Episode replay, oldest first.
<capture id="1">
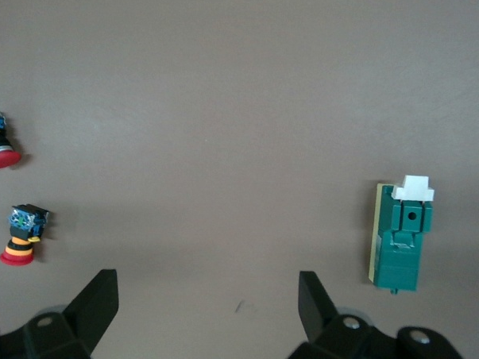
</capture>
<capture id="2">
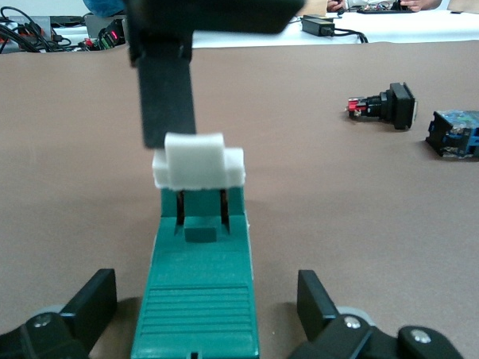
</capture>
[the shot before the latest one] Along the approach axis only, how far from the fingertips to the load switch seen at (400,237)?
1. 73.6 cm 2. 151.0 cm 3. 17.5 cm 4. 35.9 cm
3

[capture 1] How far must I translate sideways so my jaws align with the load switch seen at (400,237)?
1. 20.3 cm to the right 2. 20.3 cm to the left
1

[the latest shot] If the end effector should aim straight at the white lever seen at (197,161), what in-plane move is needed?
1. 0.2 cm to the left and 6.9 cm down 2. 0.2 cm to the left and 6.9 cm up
2

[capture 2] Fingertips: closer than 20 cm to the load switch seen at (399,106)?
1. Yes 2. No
2

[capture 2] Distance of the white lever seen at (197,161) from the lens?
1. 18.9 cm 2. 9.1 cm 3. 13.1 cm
3

